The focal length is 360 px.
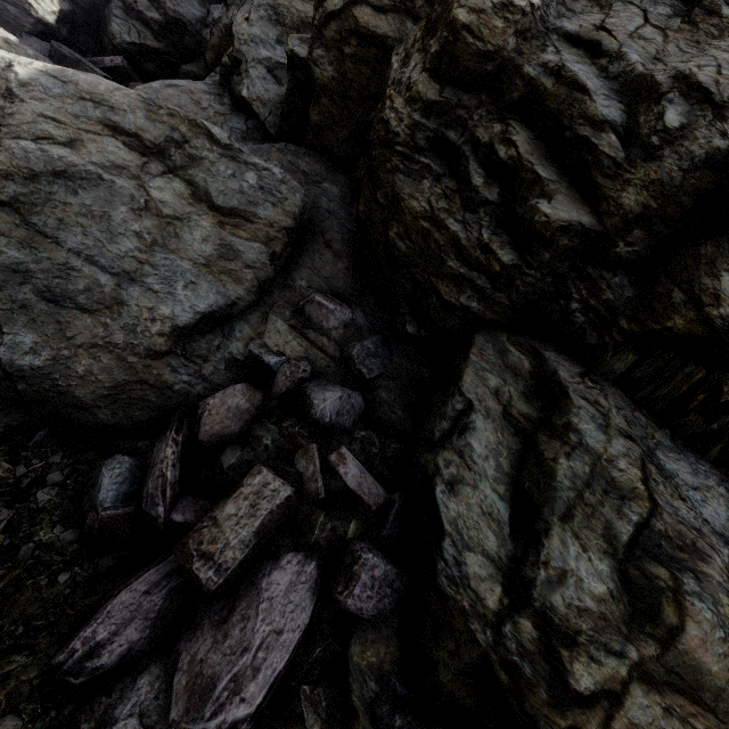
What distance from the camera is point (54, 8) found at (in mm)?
8844

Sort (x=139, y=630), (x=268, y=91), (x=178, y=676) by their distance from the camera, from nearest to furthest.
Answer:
(x=178, y=676)
(x=139, y=630)
(x=268, y=91)

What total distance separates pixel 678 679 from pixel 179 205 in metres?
5.67

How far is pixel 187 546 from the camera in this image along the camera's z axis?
3002mm

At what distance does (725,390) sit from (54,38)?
15093 millimetres

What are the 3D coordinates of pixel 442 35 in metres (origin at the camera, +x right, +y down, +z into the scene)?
(0.74, -3.13, 3.48)

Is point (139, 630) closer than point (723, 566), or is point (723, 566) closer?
point (723, 566)

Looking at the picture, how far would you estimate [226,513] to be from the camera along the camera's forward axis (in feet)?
10.4

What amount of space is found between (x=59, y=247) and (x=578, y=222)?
5.04m

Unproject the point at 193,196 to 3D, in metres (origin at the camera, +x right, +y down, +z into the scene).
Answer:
(-2.01, -1.97, 4.28)

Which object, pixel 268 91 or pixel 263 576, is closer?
pixel 263 576

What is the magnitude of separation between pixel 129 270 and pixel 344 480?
318 cm

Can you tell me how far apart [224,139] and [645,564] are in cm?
573

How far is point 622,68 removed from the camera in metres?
3.23

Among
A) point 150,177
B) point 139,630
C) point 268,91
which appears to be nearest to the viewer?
point 139,630

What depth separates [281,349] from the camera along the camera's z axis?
4438mm

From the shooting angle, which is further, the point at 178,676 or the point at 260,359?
the point at 260,359

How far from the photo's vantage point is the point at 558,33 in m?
3.49

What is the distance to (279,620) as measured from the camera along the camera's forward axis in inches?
116

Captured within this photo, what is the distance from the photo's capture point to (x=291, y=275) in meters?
5.00

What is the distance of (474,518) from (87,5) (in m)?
15.1

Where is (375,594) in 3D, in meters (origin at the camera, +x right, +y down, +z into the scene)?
(0.09, 1.93, 3.06)

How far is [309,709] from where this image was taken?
2.92 metres
